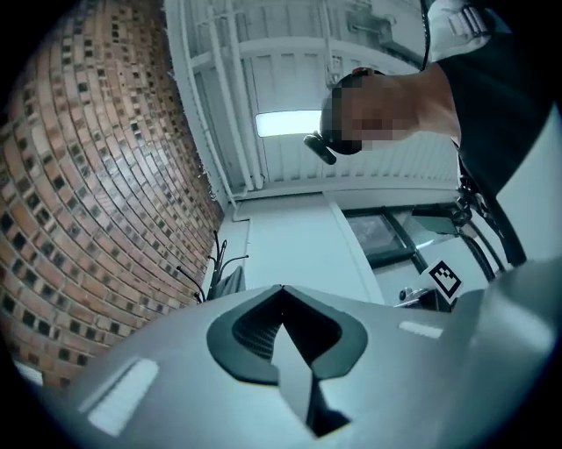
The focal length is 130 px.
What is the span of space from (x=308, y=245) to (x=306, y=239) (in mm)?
73

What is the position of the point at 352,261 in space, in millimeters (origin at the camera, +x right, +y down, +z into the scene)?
(618, 341, 1024)

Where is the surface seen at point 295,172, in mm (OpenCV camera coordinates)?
(209, -683, 1738)

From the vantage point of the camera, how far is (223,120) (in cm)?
121.4

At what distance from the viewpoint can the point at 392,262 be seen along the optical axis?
4.142ft

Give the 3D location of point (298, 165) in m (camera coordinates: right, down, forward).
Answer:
(0.238, -0.756, 1.667)

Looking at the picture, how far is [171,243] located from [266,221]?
94.4cm

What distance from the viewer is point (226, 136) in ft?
4.42

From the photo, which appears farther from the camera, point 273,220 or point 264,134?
point 273,220

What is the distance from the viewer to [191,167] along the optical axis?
0.96 meters

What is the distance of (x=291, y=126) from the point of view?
0.96 m

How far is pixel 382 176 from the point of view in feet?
5.97

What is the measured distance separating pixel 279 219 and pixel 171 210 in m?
1.02

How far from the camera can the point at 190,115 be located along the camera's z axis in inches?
33.65

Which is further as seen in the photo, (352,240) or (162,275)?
(352,240)

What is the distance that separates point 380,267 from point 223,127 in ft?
7.95

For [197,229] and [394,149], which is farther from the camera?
[394,149]

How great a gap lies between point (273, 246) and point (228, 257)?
0.43m

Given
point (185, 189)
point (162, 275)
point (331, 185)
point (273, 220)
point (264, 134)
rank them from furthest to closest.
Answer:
point (331, 185), point (273, 220), point (264, 134), point (185, 189), point (162, 275)

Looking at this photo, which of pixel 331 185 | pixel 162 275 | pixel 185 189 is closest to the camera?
pixel 162 275

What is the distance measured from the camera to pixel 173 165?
2.419 feet

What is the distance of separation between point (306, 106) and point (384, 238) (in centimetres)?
196.5

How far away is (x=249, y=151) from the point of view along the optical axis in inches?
49.14
